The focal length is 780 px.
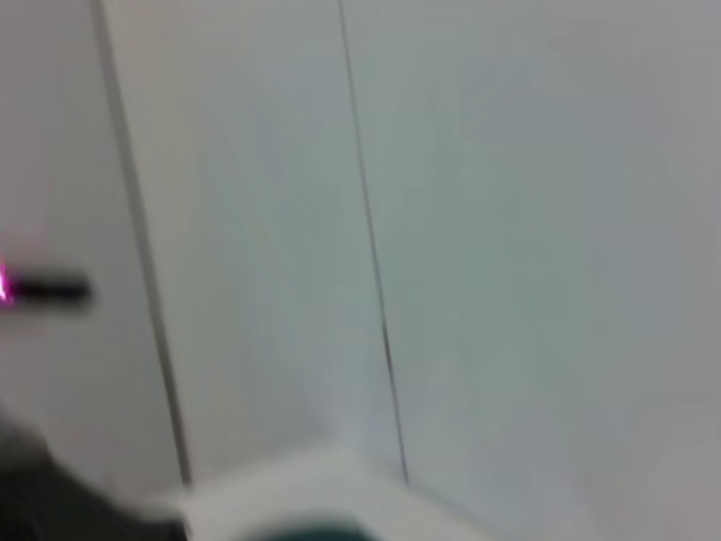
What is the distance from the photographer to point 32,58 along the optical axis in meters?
1.334

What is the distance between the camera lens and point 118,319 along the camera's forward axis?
57.20 inches

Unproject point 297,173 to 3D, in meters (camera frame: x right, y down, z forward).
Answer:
(-0.066, -0.102, 0.826)

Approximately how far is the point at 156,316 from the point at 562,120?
1.104 meters

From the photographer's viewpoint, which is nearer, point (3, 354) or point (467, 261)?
point (467, 261)

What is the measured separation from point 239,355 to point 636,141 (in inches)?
29.92

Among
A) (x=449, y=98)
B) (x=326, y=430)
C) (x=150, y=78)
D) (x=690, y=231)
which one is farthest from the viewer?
(x=150, y=78)

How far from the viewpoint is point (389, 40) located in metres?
0.635

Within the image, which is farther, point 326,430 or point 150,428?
point 150,428

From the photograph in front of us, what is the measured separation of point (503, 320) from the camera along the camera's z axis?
606mm

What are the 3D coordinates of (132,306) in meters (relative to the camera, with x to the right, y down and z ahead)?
(-0.419, 0.067, 1.460)

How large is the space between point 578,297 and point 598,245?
4.4cm

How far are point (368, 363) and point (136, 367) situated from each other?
80.6 centimetres

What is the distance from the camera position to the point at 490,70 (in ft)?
1.801

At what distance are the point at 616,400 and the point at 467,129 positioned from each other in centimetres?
22.3

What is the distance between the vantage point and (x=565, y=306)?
548mm

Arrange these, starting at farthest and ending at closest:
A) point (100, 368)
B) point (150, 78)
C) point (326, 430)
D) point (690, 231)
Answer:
point (100, 368) → point (150, 78) → point (326, 430) → point (690, 231)

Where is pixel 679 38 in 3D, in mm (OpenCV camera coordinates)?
(173, -126, 426)

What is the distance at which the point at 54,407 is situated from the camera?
143.8 cm

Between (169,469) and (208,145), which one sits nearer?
(208,145)

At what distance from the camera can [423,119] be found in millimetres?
625

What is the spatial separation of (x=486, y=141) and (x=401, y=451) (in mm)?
366

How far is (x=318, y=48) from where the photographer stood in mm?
729
